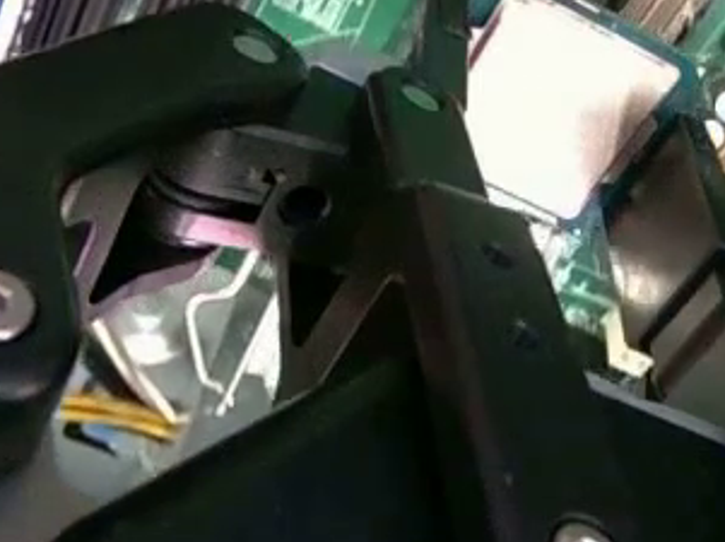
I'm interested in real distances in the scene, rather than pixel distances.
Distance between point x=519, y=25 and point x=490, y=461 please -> It's about 8.7 centimetres.
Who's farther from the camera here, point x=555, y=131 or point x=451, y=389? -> The more distant is point x=555, y=131.
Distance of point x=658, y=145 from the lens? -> 14.7 centimetres from the camera.
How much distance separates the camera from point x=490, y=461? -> It's 6.8 centimetres away.
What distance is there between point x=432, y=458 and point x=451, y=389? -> 0.5 centimetres or so.
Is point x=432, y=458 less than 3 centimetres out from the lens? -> no
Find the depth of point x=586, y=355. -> 21.2 centimetres or so.
